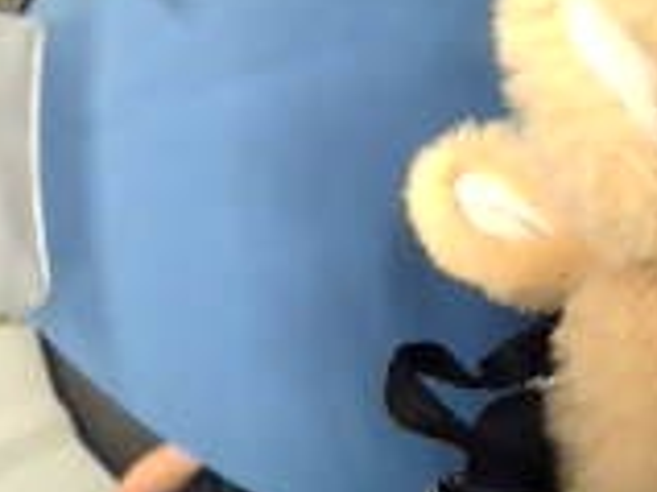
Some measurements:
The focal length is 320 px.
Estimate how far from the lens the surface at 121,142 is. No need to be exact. 163 millimeters
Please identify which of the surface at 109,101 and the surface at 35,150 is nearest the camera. The surface at 109,101
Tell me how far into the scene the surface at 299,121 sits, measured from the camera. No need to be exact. 120 millimeters
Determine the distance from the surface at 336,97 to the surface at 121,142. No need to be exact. 140 millimeters
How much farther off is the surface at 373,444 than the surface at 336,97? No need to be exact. 21 millimeters
